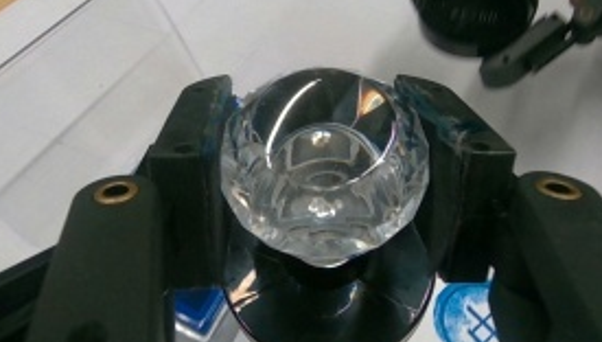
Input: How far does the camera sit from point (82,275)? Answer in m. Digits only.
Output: 0.061
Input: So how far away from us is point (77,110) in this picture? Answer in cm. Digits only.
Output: 23.9
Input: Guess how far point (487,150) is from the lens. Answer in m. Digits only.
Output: 0.082
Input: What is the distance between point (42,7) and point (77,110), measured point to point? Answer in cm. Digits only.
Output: 20.6
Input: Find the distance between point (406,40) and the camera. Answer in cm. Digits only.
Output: 35.0
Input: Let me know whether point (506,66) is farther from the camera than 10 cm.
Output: yes
